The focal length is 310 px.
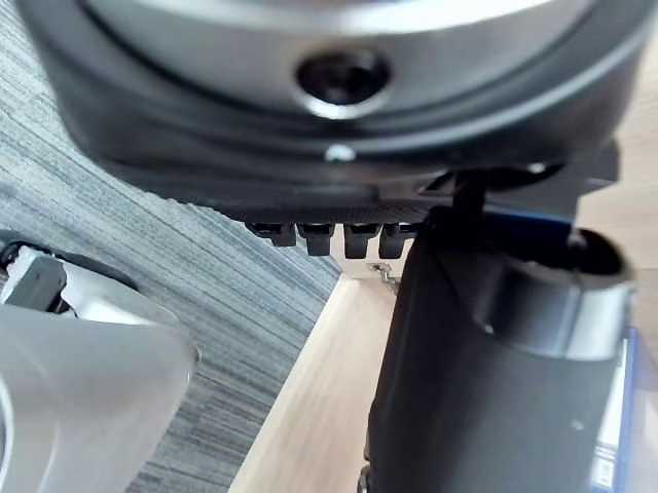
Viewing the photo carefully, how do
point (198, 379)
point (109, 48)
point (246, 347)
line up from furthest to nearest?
point (246, 347), point (198, 379), point (109, 48)

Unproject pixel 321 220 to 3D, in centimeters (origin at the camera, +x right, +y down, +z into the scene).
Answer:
(-0.6, -1.2, 8.4)

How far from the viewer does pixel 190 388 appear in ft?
1.831

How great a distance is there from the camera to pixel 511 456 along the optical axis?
1.87 inches

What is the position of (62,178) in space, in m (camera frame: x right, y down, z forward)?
(-0.420, -0.130, 0.460)

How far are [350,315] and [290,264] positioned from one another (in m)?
0.181

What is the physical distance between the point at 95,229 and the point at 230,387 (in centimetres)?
36.1

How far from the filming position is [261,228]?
11.5cm

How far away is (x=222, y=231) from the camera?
605 millimetres

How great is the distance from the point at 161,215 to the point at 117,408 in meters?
0.461

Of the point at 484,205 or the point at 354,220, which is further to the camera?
the point at 354,220

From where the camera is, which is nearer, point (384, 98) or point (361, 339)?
point (384, 98)

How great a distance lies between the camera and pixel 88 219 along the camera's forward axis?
0.478 m

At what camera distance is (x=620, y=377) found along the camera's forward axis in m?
0.372

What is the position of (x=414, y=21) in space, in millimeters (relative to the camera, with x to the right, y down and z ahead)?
(9, -30, 38)

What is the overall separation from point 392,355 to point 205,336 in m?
0.590

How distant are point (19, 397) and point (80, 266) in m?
0.465

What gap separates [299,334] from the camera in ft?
2.299

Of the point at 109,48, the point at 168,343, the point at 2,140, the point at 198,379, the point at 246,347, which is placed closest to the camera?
the point at 109,48

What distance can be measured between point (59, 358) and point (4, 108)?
0.530 meters

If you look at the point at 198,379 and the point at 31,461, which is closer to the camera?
the point at 31,461

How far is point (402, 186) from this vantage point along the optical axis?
0.060m

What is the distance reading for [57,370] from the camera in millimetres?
126
